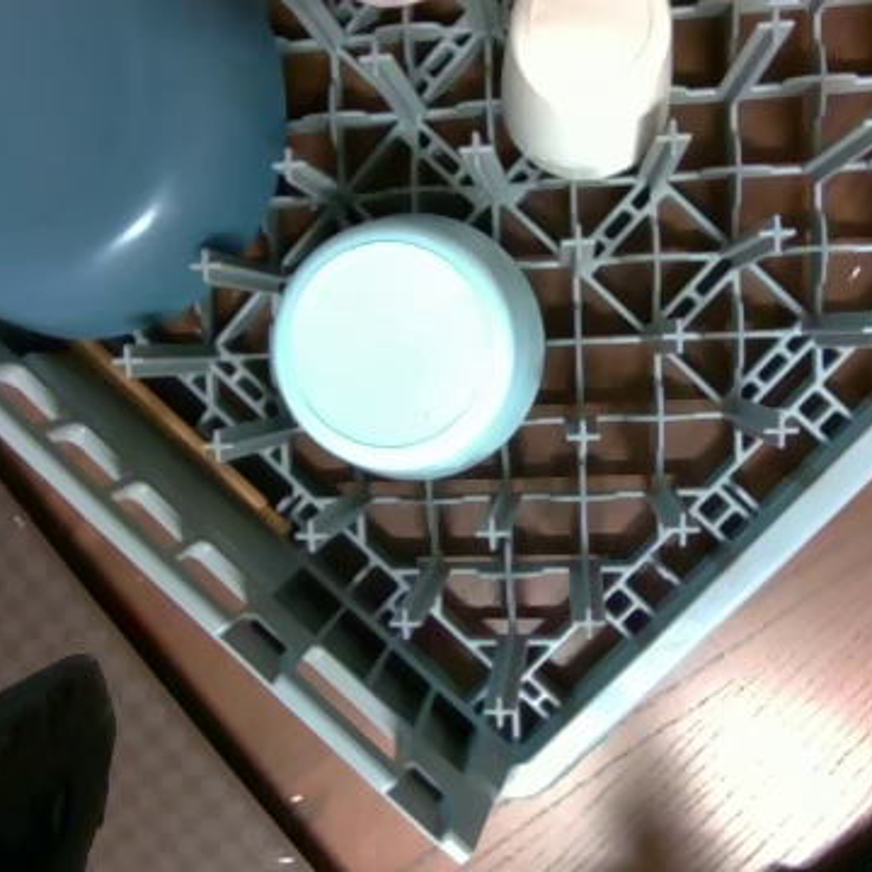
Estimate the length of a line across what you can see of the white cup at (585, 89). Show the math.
True size ≈ 6.2 cm
Edges: (505, 89), (667, 89)
Size in the image = 667 − 505 = 162 px
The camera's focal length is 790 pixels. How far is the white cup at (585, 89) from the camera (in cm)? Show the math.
Depth = focal length × true size / size in the image = 790 × 6.2 / 162 = 30.2 cm
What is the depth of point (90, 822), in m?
0.09
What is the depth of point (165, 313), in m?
0.36
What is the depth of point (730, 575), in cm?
37.4
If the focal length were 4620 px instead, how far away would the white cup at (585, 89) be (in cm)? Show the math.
Depth = focal length × true size / size in the image = 4620 × 6.2 / 162 = 176.8 cm
